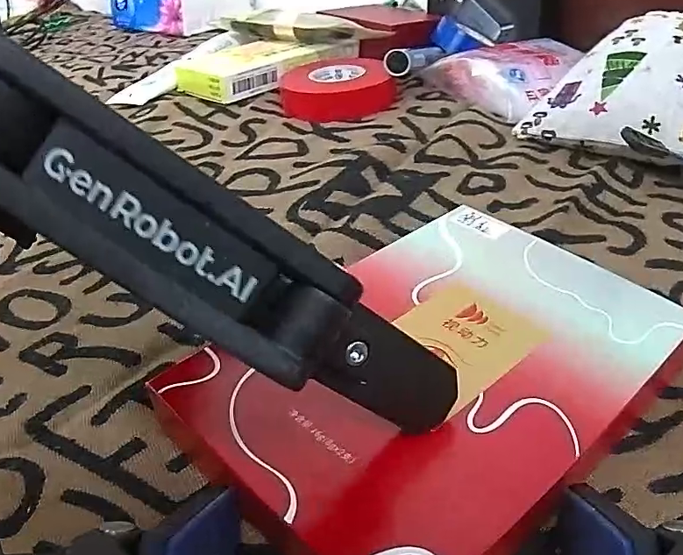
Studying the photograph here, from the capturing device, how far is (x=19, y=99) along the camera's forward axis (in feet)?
0.270

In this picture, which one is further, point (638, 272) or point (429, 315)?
point (638, 272)

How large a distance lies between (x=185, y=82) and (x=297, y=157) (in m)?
0.156

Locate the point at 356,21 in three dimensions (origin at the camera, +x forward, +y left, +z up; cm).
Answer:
(47.5, -0.9, 19.7)

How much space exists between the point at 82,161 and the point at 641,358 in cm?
15.1

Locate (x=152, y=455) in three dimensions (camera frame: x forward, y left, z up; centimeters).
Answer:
(17.8, 5.5, -5.0)

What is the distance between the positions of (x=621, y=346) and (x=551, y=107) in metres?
0.197

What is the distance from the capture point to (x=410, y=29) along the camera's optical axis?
0.468m

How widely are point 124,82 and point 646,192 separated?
40.1 centimetres

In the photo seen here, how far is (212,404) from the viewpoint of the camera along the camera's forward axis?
6.49 inches

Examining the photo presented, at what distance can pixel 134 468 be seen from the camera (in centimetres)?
17.4

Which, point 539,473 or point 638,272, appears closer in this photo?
point 539,473

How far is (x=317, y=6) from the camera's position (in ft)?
2.111

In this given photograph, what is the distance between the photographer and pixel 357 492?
0.455ft

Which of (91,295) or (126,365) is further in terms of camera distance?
(91,295)

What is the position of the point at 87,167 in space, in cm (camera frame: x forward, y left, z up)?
(8.6, 3.6, 1.6)

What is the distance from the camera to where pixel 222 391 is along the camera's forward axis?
0.169 metres

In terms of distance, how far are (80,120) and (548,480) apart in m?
0.121

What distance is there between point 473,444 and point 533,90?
0.276 metres

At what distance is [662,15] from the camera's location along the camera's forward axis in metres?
0.340

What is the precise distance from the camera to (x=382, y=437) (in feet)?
0.477

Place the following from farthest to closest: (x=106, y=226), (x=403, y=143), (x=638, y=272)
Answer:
(x=403, y=143) → (x=638, y=272) → (x=106, y=226)

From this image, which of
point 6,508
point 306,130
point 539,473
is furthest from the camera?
point 306,130
